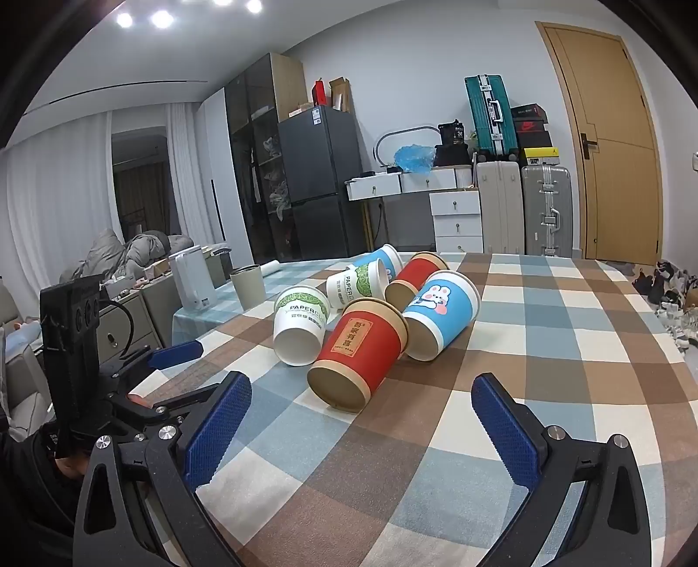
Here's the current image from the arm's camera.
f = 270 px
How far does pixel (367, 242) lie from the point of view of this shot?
267.2 cm
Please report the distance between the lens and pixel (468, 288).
28.7 cm
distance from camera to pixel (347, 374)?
20.2 cm
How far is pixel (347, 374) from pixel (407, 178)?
190.3 cm
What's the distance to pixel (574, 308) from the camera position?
30.3 cm
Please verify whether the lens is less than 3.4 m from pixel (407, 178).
yes
